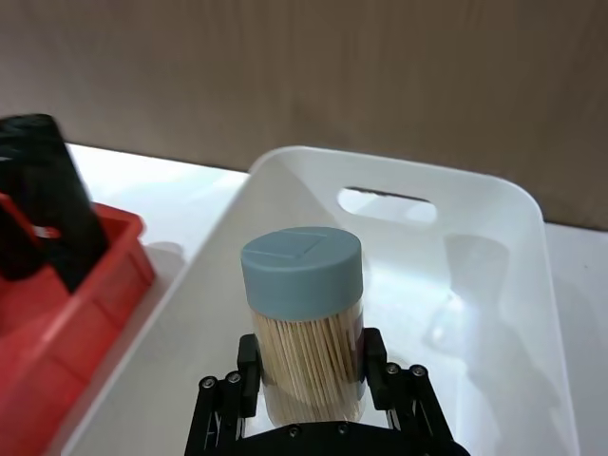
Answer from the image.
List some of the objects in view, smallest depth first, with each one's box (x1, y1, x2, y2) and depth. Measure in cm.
red plastic basket: [0, 204, 155, 456]; 24.4 cm
black plastic package: [0, 114, 107, 292]; 25.0 cm
white plastic bin: [74, 147, 579, 456]; 32.6 cm

